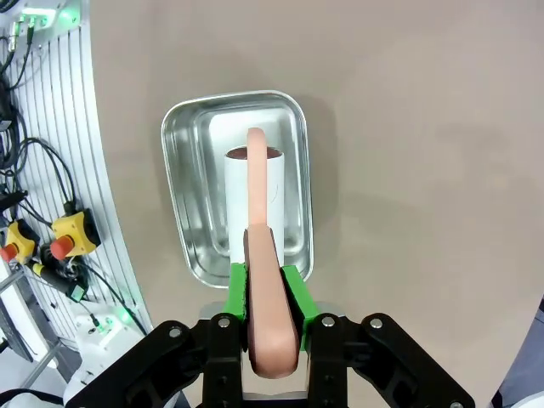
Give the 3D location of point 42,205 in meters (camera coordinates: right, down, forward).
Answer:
(-0.516, -0.009, 0.558)

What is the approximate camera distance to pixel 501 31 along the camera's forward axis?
0.223 meters

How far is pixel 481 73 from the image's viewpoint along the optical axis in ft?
0.805

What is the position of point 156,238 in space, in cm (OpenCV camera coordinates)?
(-14.4, 3.6, 36.4)

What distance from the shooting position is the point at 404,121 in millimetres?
278

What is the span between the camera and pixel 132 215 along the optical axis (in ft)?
1.172

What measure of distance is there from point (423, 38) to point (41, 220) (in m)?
0.781

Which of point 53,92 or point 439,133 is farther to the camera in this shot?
point 53,92

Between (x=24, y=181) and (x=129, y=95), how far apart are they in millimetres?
482

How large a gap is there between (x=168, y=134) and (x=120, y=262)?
0.424 meters

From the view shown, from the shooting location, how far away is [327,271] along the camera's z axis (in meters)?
0.347

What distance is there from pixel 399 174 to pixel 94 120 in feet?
1.632

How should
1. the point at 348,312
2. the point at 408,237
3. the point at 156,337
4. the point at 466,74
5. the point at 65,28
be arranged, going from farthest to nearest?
the point at 65,28 → the point at 348,312 → the point at 408,237 → the point at 466,74 → the point at 156,337

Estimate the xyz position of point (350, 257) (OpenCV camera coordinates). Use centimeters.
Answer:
(8.7, 5.4, 33.7)

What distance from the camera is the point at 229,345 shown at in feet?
0.305

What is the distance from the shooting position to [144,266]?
15.03 inches

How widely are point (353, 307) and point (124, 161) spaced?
0.328 m

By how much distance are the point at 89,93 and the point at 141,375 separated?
539mm

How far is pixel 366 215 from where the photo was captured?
0.317 meters

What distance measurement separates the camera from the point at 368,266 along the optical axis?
33.8cm

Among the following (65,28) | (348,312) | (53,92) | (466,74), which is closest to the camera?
(466,74)

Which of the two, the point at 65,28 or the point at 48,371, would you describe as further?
the point at 48,371
